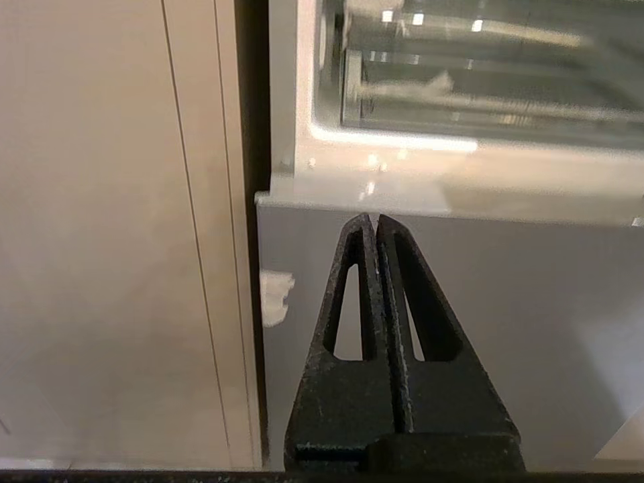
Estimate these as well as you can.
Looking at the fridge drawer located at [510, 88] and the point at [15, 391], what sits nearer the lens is the fridge drawer located at [510, 88].
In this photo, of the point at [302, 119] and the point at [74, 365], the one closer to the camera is the point at [302, 119].
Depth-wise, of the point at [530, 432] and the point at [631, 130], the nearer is the point at [631, 130].
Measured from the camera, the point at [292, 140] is 49.6 cm away.
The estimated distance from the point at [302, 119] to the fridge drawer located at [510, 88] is 23.3 cm.
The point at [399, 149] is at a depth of 50.4 cm.
